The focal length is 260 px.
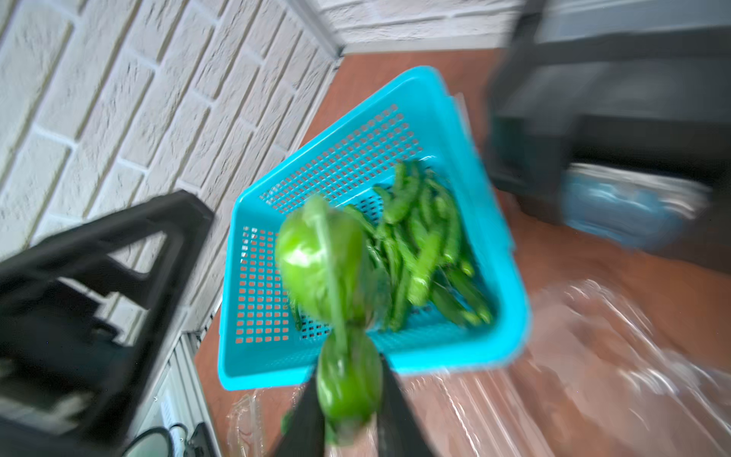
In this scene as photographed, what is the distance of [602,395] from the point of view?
0.200 metres

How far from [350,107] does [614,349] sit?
46.4cm

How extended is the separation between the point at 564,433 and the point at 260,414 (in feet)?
1.292

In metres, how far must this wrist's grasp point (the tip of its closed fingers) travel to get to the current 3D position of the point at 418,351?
0.112

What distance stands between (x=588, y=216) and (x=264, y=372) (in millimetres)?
314

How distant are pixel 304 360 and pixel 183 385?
0.439 m

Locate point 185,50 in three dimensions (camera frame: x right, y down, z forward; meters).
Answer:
(-0.292, -0.280, 0.435)

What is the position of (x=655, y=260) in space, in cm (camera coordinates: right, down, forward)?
(23.4, 2.5, 20.2)

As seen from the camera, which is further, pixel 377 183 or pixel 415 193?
pixel 377 183

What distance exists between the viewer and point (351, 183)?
1.291 ft

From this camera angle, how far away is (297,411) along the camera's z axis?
0.224 ft

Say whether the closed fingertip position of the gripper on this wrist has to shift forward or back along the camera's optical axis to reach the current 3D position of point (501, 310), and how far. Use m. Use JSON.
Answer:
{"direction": "forward", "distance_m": 0.075}

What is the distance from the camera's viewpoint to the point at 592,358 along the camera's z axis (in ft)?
0.682

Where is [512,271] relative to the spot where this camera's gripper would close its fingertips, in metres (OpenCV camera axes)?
(0.101, -0.023, 0.073)

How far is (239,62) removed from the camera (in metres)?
0.495

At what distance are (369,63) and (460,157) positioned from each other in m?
0.369

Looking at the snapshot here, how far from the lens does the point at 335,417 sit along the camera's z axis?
0.070 m

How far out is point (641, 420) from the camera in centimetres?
18.5

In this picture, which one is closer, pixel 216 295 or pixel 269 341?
pixel 269 341

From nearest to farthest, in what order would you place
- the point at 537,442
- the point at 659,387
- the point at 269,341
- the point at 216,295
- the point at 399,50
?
1. the point at 659,387
2. the point at 537,442
3. the point at 269,341
4. the point at 399,50
5. the point at 216,295

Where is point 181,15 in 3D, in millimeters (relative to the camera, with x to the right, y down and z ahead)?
(-287, -319, 415)

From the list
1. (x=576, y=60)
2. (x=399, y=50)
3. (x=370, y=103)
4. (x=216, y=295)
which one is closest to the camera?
(x=576, y=60)

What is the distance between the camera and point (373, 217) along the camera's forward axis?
1.241 ft

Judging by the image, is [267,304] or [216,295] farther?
[216,295]

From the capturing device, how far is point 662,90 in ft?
0.302

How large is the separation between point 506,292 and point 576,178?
0.241ft

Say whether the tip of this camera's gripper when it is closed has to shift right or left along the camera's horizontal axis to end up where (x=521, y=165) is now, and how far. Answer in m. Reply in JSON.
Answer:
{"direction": "right", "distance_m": 0.103}
